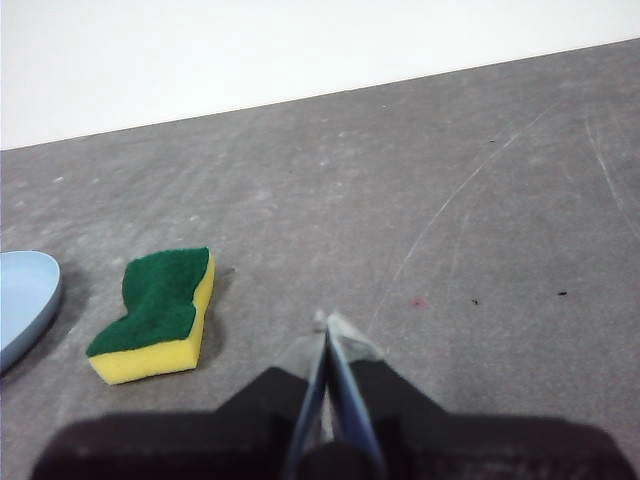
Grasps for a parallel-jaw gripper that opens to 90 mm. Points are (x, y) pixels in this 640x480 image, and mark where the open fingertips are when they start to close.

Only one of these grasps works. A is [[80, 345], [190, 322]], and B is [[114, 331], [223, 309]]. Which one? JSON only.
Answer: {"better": "B", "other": "finger_hits_object"}

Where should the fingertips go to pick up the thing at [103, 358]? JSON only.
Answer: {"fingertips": [[115, 314], [224, 293]]}

